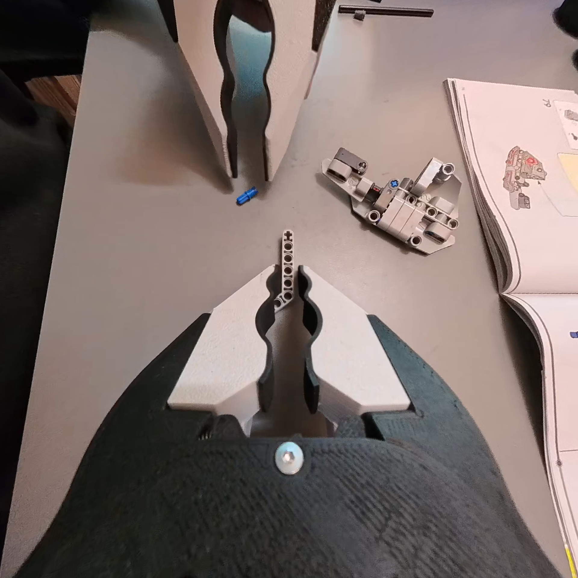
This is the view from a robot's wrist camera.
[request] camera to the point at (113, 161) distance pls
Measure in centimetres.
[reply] approximately 16.7 cm
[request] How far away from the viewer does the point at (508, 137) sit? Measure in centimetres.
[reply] approximately 20.1 cm
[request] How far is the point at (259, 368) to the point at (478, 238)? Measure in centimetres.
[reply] approximately 18.8 cm
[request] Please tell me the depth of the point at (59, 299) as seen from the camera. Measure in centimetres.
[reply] approximately 13.9 cm
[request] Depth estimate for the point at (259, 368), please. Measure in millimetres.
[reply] approximately 73 mm
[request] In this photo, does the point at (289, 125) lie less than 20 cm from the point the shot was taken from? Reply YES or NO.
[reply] YES
